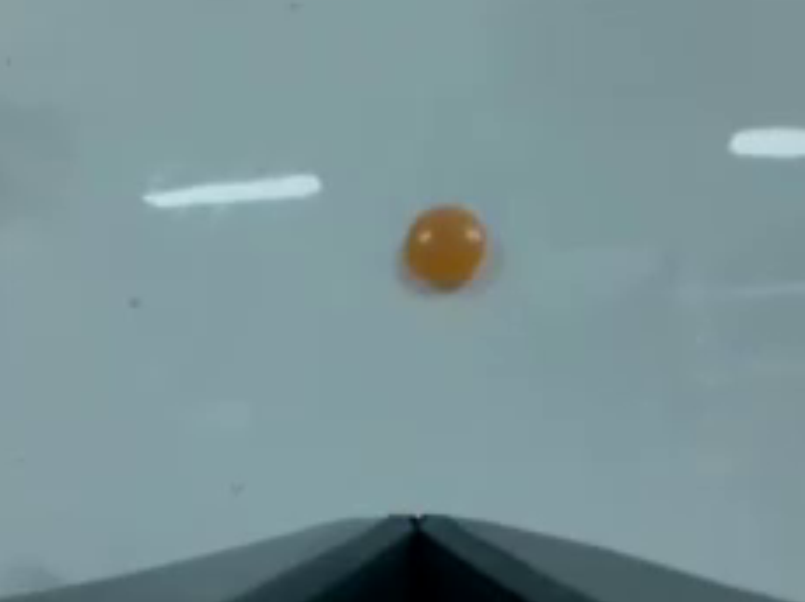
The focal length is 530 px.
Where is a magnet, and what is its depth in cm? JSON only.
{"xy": [446, 246], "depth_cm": 20.5}
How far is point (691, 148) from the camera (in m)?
0.201
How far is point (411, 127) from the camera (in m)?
0.232
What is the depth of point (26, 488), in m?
0.206
